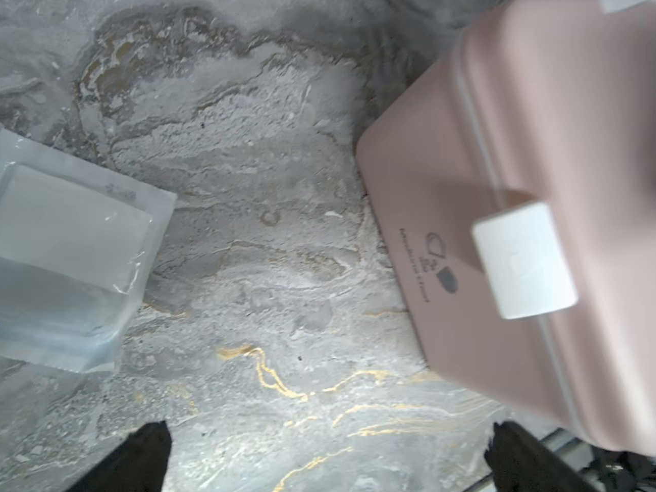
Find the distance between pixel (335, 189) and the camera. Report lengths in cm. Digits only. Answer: 27.3
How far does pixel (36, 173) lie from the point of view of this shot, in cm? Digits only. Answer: 20.4
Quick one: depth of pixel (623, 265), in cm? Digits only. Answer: 15.2
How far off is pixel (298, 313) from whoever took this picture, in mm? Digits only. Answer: 251
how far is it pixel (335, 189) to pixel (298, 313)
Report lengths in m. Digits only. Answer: 0.095
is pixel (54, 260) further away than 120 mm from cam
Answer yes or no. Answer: yes
